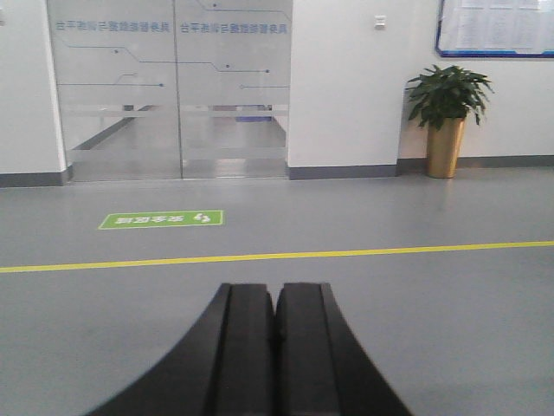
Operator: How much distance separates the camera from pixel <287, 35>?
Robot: About 329.6 centimetres.
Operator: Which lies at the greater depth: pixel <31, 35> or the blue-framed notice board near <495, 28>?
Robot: The blue-framed notice board near <495, 28>.
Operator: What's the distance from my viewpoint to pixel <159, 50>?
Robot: About 323.2 centimetres.
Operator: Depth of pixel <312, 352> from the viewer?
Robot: About 10.3 centimetres.
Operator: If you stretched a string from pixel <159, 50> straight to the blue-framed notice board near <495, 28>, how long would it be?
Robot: About 280.9 centimetres.
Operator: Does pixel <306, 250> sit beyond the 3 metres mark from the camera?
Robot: No.
